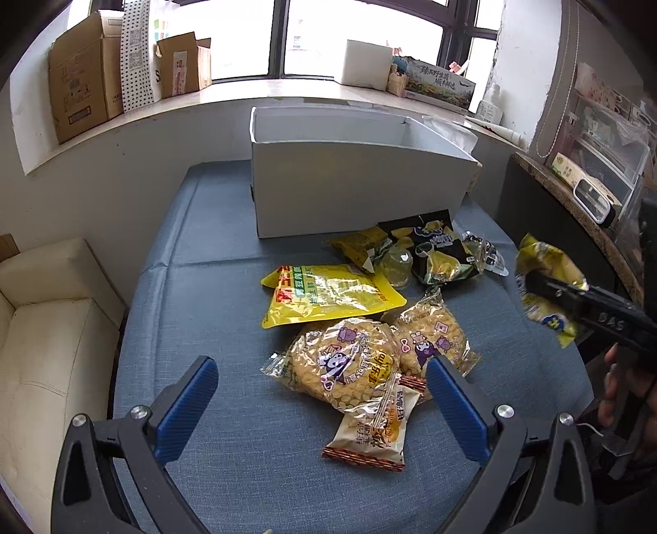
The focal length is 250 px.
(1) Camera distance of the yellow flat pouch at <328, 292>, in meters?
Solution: Its depth is about 0.226 meters.
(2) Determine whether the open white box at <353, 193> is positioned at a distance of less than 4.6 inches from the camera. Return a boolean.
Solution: False
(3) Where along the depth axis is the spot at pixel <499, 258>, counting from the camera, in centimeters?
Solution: It's roughly 31.1 centimeters from the lens.
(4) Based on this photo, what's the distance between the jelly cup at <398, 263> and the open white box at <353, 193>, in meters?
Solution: 0.094 meters
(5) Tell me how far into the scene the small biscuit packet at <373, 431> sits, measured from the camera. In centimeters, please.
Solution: Its depth is about 15.3 centimeters.
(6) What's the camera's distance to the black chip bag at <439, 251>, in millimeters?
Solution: It's roughly 274 millimeters from the lens.
